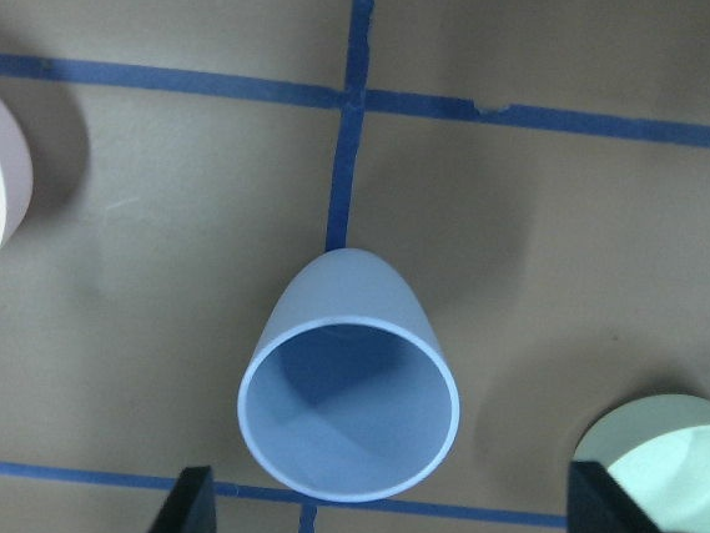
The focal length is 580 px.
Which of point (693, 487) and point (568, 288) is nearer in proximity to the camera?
point (568, 288)

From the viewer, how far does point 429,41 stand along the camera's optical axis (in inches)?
10.40

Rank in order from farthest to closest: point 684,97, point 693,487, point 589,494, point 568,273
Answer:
point 693,487
point 568,273
point 684,97
point 589,494

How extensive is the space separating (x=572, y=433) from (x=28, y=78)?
0.350 meters

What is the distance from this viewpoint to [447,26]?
262 mm

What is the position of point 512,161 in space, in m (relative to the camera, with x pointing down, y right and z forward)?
(-0.051, 0.077, 0.287)

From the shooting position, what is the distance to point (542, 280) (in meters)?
0.313

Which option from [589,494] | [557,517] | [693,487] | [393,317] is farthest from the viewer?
[557,517]

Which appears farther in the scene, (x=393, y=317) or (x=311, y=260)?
(x=311, y=260)

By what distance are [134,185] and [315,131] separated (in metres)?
0.095

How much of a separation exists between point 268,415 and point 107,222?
0.445 ft

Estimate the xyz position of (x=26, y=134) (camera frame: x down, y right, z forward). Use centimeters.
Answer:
(-6.4, -15.9, 28.0)

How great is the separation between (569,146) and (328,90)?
4.69 inches

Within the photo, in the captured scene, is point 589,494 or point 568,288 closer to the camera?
point 589,494

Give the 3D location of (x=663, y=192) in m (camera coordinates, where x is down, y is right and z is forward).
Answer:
(-0.037, 0.154, 0.293)

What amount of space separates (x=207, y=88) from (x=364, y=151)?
0.261 feet

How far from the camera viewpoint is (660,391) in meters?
0.342

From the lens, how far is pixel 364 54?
26.6 cm

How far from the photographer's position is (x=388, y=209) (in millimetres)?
297

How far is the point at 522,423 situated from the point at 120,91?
11.27 inches

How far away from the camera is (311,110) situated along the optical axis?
0.276 meters

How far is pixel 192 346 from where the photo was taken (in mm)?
330

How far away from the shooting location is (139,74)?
0.882 feet
